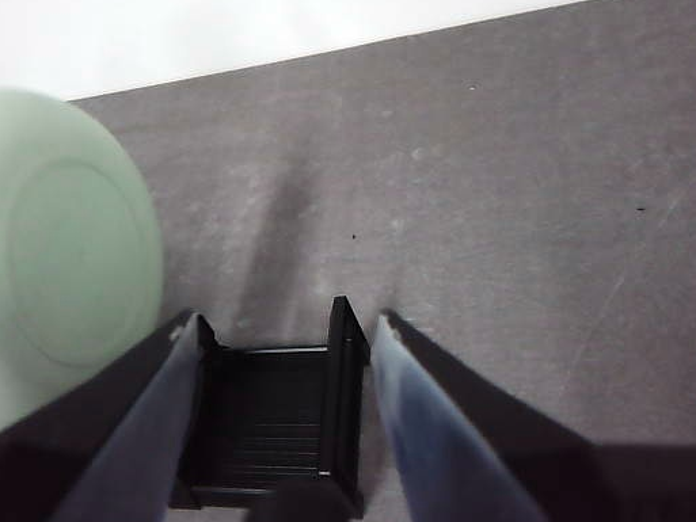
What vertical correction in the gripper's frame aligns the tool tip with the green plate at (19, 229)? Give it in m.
Down: 0.049 m
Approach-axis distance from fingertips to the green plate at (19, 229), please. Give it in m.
0.166 m
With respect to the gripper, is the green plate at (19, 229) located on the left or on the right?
Left
